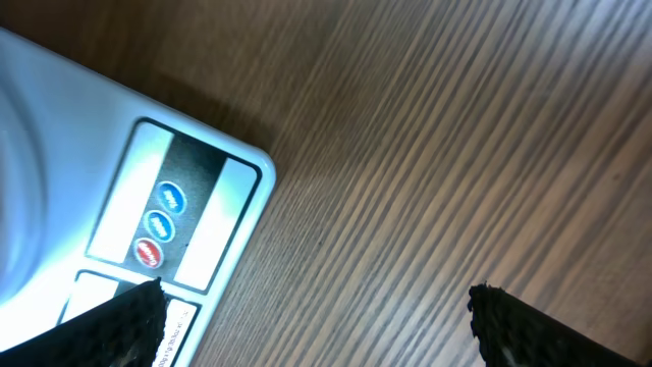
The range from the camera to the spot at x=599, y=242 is 184 mm.
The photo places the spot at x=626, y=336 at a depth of 199 mm.
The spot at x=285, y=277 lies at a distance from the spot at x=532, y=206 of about 137 mm.
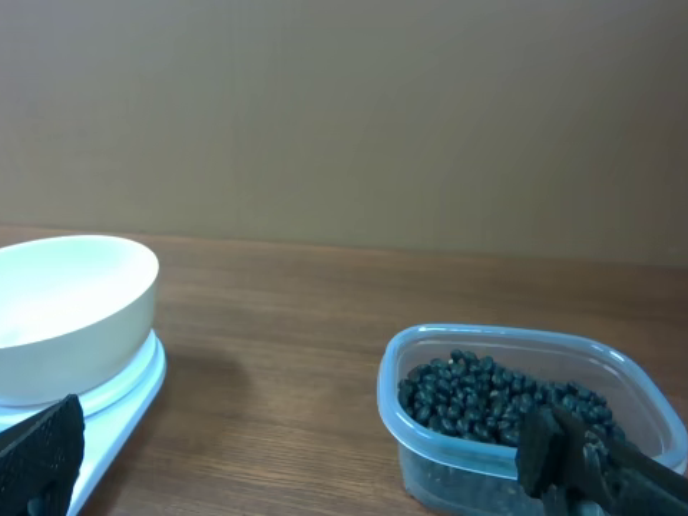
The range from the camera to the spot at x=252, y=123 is 589 mm.
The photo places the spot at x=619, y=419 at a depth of 301 mm.
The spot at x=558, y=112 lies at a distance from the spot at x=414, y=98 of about 162 mm.
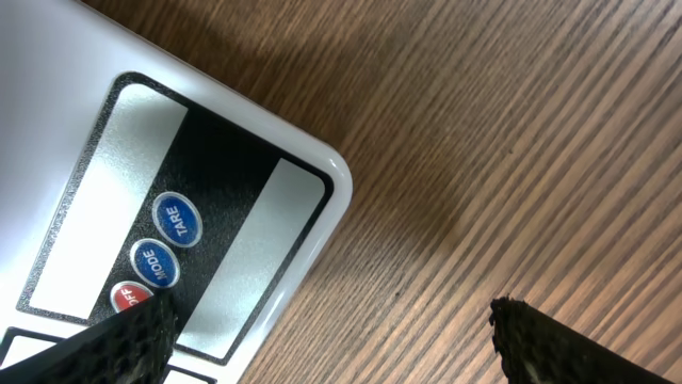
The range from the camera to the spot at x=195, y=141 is 82 mm.
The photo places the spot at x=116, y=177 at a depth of 81 mm.
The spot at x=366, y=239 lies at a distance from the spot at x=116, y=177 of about 72 mm.
